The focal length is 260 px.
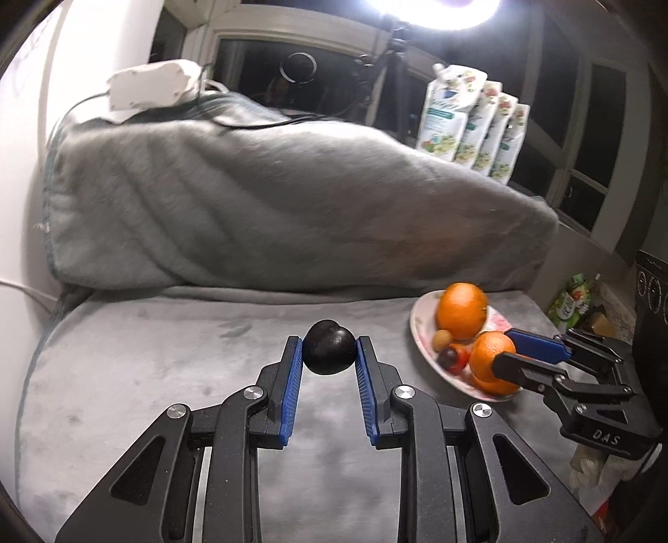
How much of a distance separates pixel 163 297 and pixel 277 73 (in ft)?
5.19

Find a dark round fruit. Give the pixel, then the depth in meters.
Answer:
(329, 347), 0.112 meters

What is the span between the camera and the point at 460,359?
243 mm

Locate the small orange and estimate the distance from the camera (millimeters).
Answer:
(487, 349), 144 millimeters

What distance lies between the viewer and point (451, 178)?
26.3cm

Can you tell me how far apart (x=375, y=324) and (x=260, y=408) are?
24.0cm

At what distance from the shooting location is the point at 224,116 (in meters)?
0.19

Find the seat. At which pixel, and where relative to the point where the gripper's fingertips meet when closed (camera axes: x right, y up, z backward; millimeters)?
(146, 368), offset (-171, -50, -55)

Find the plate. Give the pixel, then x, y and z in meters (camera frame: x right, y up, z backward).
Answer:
(418, 326), at (0.101, -0.055, -0.277)

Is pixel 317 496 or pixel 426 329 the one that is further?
pixel 426 329

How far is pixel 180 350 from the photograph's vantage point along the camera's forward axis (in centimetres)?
21.3

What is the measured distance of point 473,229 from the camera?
314 mm

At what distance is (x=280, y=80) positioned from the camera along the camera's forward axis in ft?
3.89

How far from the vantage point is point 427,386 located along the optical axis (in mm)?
240

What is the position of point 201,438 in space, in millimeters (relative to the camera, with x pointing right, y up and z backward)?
(-40, -51, -62)

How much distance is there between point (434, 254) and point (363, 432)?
23.4 cm

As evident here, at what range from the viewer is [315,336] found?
0.12 metres

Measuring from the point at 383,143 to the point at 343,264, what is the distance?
141 millimetres

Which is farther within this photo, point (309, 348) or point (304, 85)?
point (304, 85)

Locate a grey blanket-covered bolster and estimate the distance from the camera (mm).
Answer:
(272,217), 236 mm

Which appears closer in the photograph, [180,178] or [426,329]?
[180,178]

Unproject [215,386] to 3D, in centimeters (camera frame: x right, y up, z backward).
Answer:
(-10.1, -9.5, -19.6)
